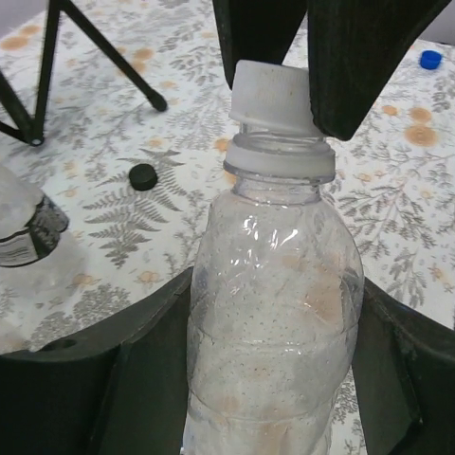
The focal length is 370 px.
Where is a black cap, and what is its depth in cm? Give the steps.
Position in the image: (143, 175)
Edges: (130, 181), (155, 173)
Span in the image = sqrt((155 - 130)^2 + (181 - 173)^2) = 26 px
Actual span ≈ 2.7 cm
Depth = focal length * actual span / span in the image = 370 * 2.7 / 26 = 38.4 cm
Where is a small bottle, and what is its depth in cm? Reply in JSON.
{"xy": [278, 288], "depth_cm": 9.9}
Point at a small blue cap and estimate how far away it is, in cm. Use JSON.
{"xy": [429, 59], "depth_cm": 53.2}
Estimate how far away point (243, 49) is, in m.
0.099
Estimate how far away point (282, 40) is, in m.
0.106
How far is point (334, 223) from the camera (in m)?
0.109
